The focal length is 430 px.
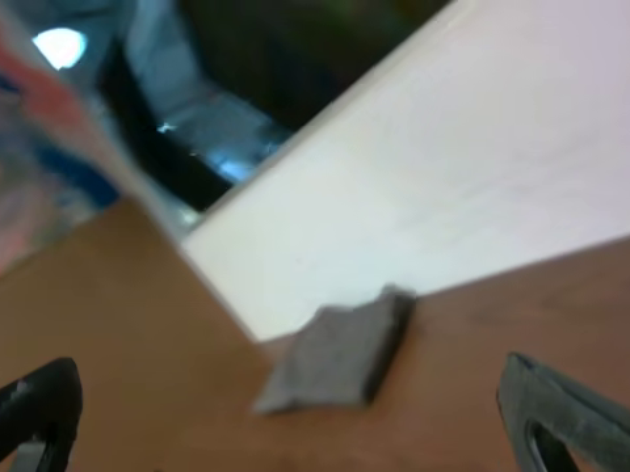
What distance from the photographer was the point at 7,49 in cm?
102.8

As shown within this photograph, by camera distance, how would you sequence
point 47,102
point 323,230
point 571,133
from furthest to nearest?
point 47,102 > point 323,230 > point 571,133

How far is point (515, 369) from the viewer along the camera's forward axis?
92 millimetres

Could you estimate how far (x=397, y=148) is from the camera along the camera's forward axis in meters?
0.647

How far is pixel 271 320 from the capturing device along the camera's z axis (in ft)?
3.610

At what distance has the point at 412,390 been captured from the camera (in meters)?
0.571

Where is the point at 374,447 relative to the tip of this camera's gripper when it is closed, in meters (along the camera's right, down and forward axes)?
(0.079, 0.223, 0.427)

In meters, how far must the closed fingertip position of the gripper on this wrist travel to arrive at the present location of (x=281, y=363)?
0.777

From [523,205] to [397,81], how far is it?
0.240m

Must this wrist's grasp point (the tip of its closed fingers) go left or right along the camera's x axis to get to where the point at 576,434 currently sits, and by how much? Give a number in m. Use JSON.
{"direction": "right", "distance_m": 0.050}

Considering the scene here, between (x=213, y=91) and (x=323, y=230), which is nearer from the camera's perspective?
(x=323, y=230)

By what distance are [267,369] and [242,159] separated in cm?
53.0

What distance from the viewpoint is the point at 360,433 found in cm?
56.4

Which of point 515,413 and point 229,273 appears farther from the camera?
point 229,273

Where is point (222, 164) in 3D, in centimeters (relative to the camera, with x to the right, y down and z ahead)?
(-24.7, -19.0, 111.9)

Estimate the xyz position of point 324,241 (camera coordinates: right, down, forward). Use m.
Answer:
(0.018, 0.011, 0.838)

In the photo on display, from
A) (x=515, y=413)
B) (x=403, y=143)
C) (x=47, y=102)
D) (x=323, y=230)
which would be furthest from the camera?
(x=47, y=102)

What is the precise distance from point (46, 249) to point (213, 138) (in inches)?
20.18

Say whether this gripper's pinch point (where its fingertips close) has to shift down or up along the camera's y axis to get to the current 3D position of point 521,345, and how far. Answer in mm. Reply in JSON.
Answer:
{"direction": "down", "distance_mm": 93}

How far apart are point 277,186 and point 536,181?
44.1 cm

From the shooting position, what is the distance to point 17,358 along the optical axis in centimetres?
90.7

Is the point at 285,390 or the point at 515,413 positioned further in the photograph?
the point at 285,390

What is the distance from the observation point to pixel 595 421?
0.231 ft

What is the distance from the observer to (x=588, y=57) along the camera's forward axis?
47.0 centimetres

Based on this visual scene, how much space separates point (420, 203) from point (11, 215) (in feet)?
3.146

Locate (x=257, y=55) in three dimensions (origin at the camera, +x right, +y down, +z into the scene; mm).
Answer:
(-146, -460, 1072)

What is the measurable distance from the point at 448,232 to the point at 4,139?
1.055 metres
